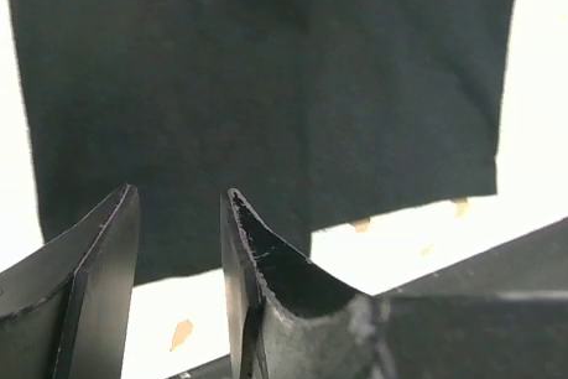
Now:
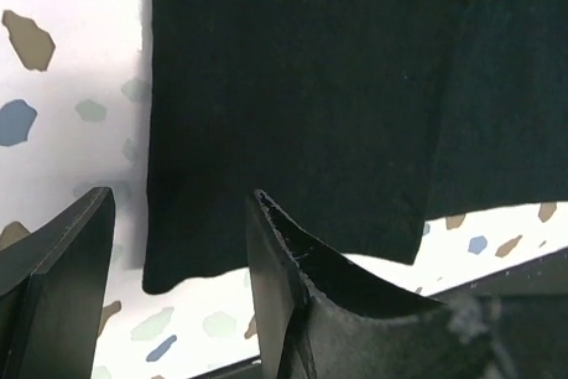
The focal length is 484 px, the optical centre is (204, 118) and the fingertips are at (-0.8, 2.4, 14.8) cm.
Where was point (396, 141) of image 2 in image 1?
[274, 159]
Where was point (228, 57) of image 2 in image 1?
[93, 102]
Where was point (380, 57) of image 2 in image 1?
[239, 87]
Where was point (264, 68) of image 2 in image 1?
[129, 108]
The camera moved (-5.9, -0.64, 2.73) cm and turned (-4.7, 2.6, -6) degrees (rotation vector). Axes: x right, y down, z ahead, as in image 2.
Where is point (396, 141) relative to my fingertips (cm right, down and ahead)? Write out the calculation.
Match in image 1: (274, 159)
Lens distortion: small
Corrected for the turn = (274, 159) rotated by (4.7, -2.6, 6) degrees = (249, 125)
Disparity in x = 249 - 396 = -147 px
Pixels from centre = 249 - 204 = 45 px
Depth = (focal length * move right - pixels from centre * move ahead) / disparity = (484 * (-5.9) - 45 * 2.73) / (-147) = (-2855.6 - 122.85) / (-147) = -2978.45 / (-147) = 20.3 cm
Right of the camera = (x - centre x) * depth / focal length = (396 - 204) * 20.3 / 484 = 8.1 cm
Down from the camera = (y - centre y) * depth / focal length = (141 - 118) * 20.3 / 484 = 1.0 cm
From the fingertips = (right, down, depth) - fingertips = (8.1, 1.0, 20.3) - (-0.8, 2.4, 14.8) = (8.9, -1.4, 5.5) cm
Is that point where the fingertips would close? no
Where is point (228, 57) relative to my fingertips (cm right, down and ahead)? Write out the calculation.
Match in image 1: (93, 102)
Lens distortion: small
Corrected for the turn = (93, 102) rotated by (4.7, -2.6, 6) degrees = (73, 49)
Disparity in x = 73 - 228 = -155 px
Pixels from centre = 73 - 204 = -131 px
Depth = (focal length * move right - pixels from centre * move ahead) / disparity = (484 * (-5.9) - (-131) * 2.73) / (-155) = (-2855.6 - (-357.63)) / (-155) = -2497.97 / (-155) = 16.1 cm
Right of the camera = (x - centre x) * depth / focal length = (228 - 204) * 16.1 / 484 = 0.8 cm
Down from the camera = (y - centre y) * depth / focal length = (57 - 118) * 16.1 / 484 = -2.0 cm
From the fingertips = (right, down, depth) - fingertips = (0.8, -2.0, 16.1) - (-0.8, 2.4, 14.8) = (1.6, -4.4, 1.3) cm
Is that point where the fingertips would close? no
